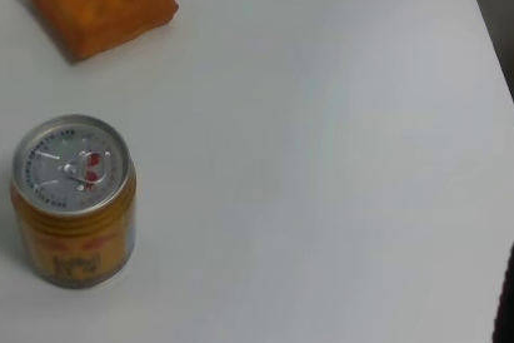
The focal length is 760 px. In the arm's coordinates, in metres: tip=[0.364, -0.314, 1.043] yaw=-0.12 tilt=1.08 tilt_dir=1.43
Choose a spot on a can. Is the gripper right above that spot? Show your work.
Can: at (74, 200)
Going straight down, the gripper lands: below the image
Gap right in the image ≈ -0.044 m
Gap up in the image ≈ 0.151 m
Image right, in the arm's axes = (cos(yaw), sin(yaw)) = (cos(-0.12), sin(-0.12)) = (0.993, -0.120)
Image up, in the arm's axes = (-sin(yaw), cos(yaw)) = (0.120, 0.993)
Move = gap right × image right + gap up × image up = -0.044 × (0.993, -0.120) + 0.151 × (0.120, 0.993) = (-0.026, 0.155) m
New position = tip + move = (0.364, -0.314) + (-0.026, 0.155) = (0.338, -0.159) m
Length of the move = √((-0.026)² + 0.155²) = 0.157 m
Lined up (within 0.02 m)? 0.157 ≥ 0.02, so no
